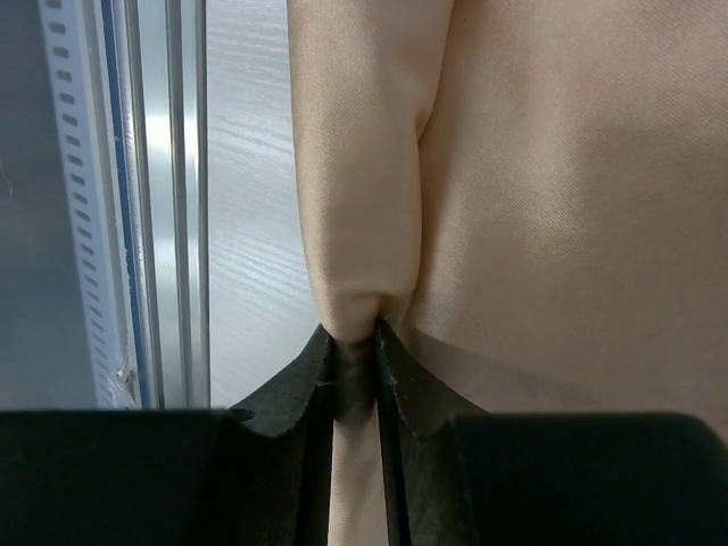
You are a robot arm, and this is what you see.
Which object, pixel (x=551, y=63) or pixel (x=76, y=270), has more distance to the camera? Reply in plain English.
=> Pixel (x=76, y=270) is deeper.
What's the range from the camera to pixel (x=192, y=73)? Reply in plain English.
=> Pixel (x=192, y=73) sits about 172 mm away.
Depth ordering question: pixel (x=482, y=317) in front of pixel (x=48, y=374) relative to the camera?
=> yes
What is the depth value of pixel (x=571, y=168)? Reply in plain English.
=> Somewhere near 100 mm.
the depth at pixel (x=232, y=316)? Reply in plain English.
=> Its depth is about 202 mm.
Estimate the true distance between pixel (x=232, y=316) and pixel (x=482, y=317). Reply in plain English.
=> Roughly 122 mm in a straight line.
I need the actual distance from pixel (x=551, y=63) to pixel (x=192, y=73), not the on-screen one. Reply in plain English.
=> roughly 135 mm
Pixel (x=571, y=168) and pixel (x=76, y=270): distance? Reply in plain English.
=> I get 301 mm.
